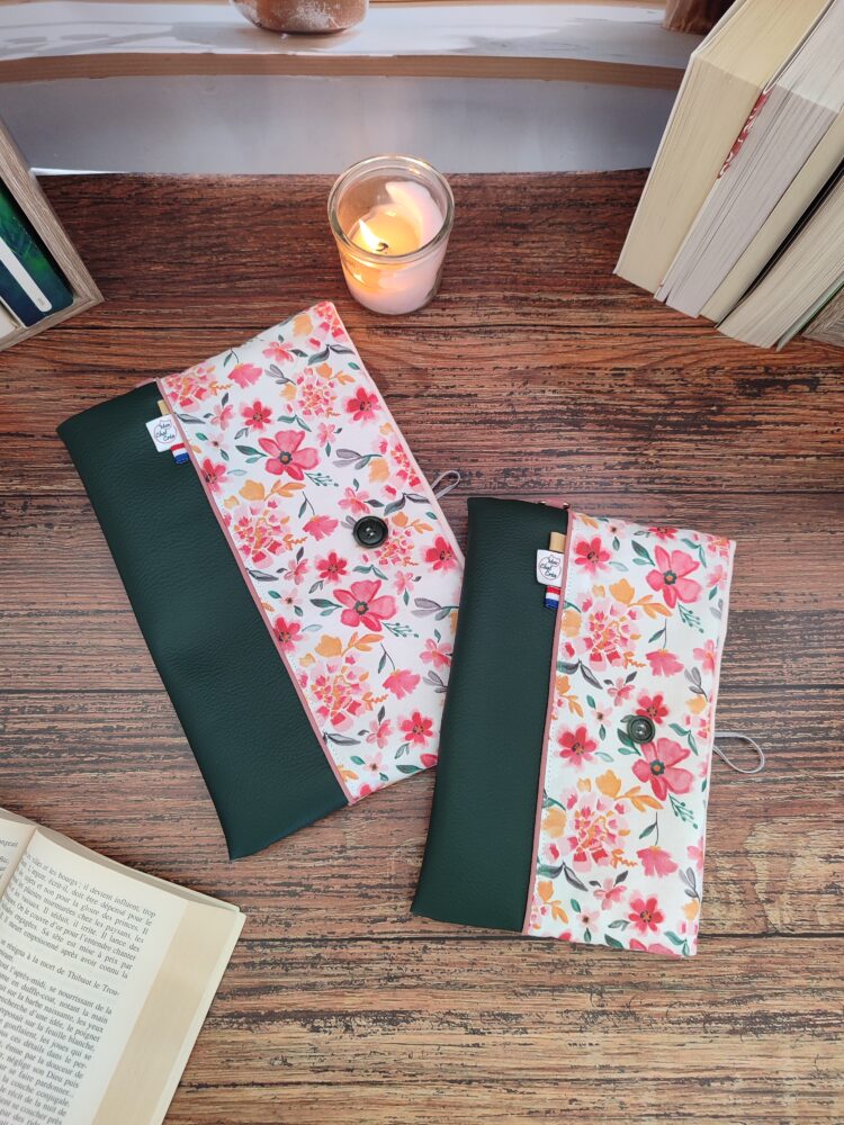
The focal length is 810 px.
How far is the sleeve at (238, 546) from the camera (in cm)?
49.2
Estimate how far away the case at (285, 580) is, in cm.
49.2
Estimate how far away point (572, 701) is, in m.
0.457
